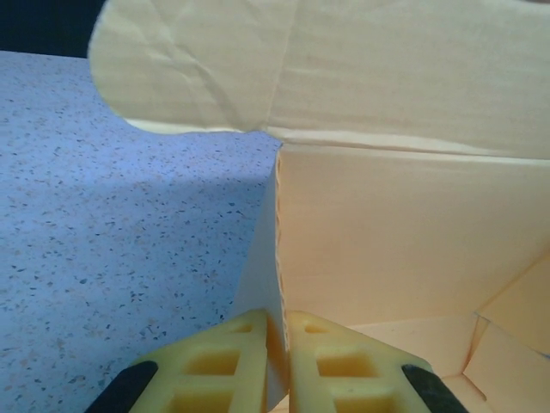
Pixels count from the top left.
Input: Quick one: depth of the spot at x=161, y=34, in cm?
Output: 5.2 cm from the camera.
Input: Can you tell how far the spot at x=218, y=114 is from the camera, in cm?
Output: It's 6.2 cm away.
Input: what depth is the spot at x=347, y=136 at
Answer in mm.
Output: 75 mm, roughly.
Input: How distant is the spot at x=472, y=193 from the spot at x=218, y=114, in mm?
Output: Approximately 81 mm.
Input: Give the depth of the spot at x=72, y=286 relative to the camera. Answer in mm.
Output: Roughly 176 mm.
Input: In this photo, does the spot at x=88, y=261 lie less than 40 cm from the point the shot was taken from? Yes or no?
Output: Yes
